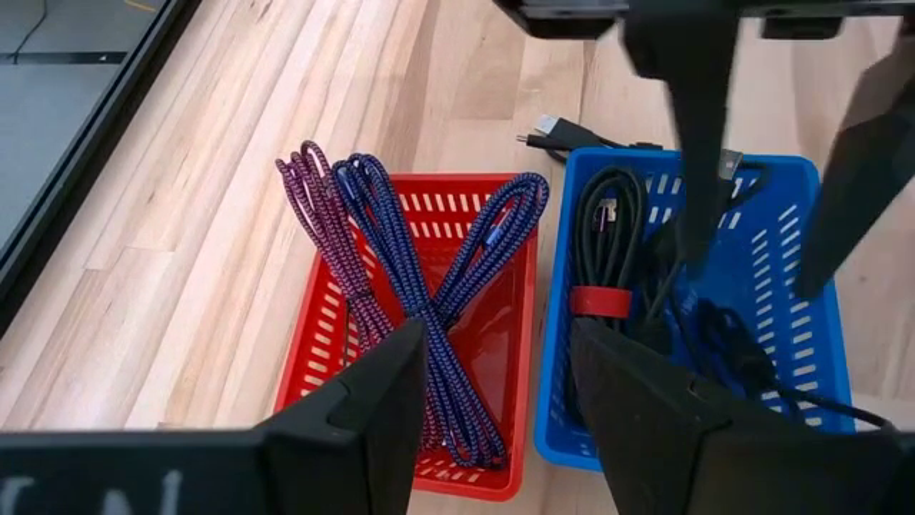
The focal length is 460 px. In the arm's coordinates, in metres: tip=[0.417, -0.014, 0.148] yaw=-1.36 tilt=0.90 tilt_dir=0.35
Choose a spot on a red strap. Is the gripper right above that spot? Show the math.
Red strap: pixel (598, 301)
Going straight down, the gripper lands at: (526, 423)
Error right in the picture ≈ 0.036 m
Error up in the picture ≈ 0.054 m
Picture right, in the arm's axes = (cos(yaw), sin(yaw)) = (cos(-1.36), sin(-1.36)) = (0.209, -0.978)
Picture up, in the arm's axes = (-sin(yaw), cos(yaw)) = (0.978, 0.209)
Move = error right × picture right + error up × picture up = 0.036 × (0.209, -0.978) + 0.054 × (0.978, 0.209) = (0.060, -0.024) m
Target = tip + move = (0.417, -0.014) + (0.060, -0.024) = (0.477, -0.038) m
Distance to move = √(0.060² + (-0.024)²) = 0.065 m
Lined up (within 0.02 m)? 0.065 ≥ 0.02, so no
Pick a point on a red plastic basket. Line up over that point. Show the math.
Red plastic basket: pixel (443, 199)
Going straight down, the gripper lands at: (526, 423)
Error right in the picture ≈ -0.037 m
Error up in the picture ≈ 0.122 m
Picture right, in the arm's axes = (cos(yaw), sin(yaw)) = (cos(-1.36), sin(-1.36)) = (0.209, -0.978)
Picture up, in the arm's axes = (-sin(yaw), cos(yaw)) = (0.978, 0.209)
Move = error right × picture right + error up × picture up = -0.037 × (0.209, -0.978) + 0.122 × (0.978, 0.209) = (0.112, 0.062) m
Target = tip + move = (0.417, -0.014) + (0.112, 0.062) = (0.529, 0.048) m
Distance to move = √(0.112² + 0.062²) = 0.128 m
Already lined up (within 0.02 m)? 0.128 ≥ 0.02, so no
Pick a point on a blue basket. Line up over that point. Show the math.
Blue basket: pixel (745, 281)
Going straight down, the gripper lands at: (526, 423)
Error right in the picture ≈ 0.121 m
Error up in the picture ≈ 0.078 m
Picture right, in the arm's axes = (cos(yaw), sin(yaw)) = (cos(-1.36), sin(-1.36)) = (0.209, -0.978)
Picture up, in the arm's axes = (-sin(yaw), cos(yaw)) = (0.978, 0.209)
Move = error right × picture right + error up × picture up = 0.121 × (0.209, -0.978) + 0.078 × (0.978, 0.209) = (0.102, -0.102) m
Target = tip + move = (0.417, -0.014) + (0.102, -0.102) = (0.519, -0.116) m
Distance to move = √(0.102² + (-0.102)²) = 0.144 m
Already lined up (within 0.02 m)? 0.144 ≥ 0.02, so no
